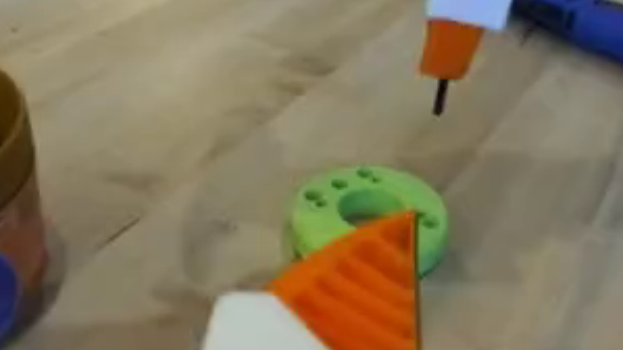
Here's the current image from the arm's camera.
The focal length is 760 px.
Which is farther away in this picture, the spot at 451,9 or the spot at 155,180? The spot at 155,180 is further away.
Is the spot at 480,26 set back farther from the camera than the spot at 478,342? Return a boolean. False
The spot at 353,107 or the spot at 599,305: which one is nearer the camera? Closer: the spot at 599,305
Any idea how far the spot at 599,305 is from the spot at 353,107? Roughly 23.5 cm in a straight line.
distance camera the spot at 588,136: Estimated at 52.7 cm.
